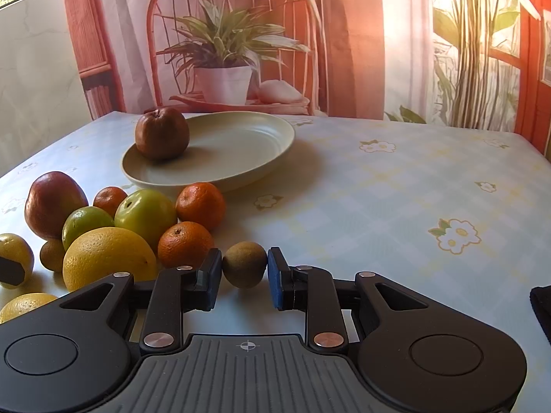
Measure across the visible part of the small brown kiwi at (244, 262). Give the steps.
Actual span ≈ 2.4 cm
Edges: (244, 241), (244, 288)
Span in the image = 288 − 241 = 47 px
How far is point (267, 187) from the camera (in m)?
0.268
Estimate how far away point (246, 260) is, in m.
0.135
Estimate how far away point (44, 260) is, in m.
0.185
